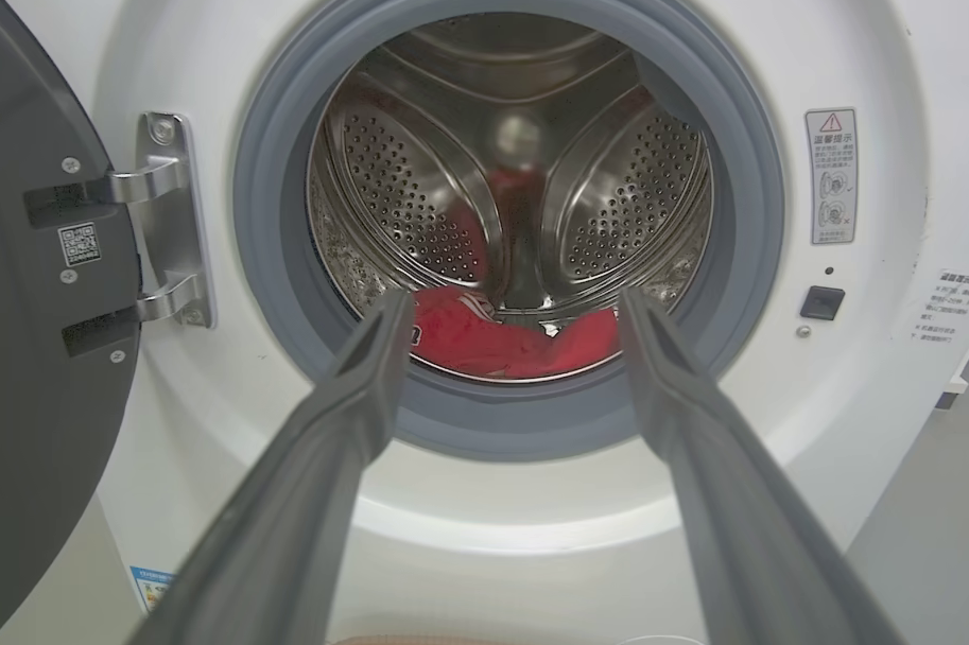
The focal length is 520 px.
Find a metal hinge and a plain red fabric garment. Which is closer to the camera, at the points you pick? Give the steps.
Metal hinge: at (153, 188), depth ≈ 29.4 cm
Plain red fabric garment: at (465, 342), depth ≈ 58.8 cm
Depths: 29.4 < 58.8
Answer: metal hinge
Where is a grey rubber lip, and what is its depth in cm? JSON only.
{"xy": [558, 418], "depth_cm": 40.7}
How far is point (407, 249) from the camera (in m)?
0.765
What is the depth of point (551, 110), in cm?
66.9
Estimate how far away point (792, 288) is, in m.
0.335
